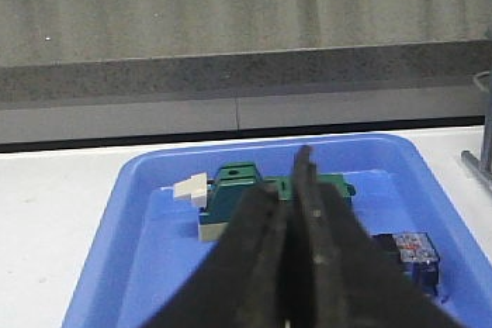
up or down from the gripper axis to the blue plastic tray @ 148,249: Down.
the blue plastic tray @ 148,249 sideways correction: Left 0.101 metres.
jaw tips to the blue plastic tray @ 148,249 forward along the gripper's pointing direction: 0.351 metres.
